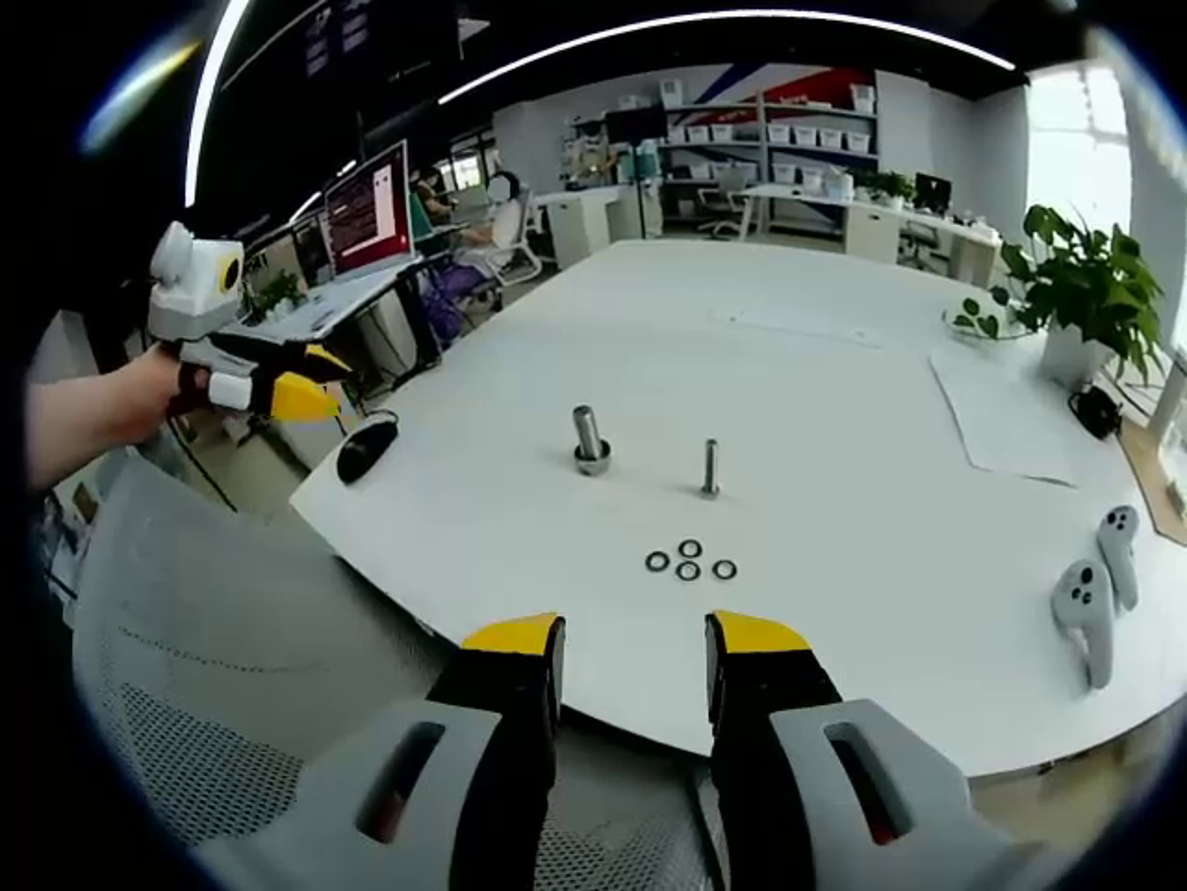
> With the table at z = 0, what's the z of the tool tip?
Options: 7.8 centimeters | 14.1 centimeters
14.1 centimeters
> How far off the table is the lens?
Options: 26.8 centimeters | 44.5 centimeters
26.8 centimeters
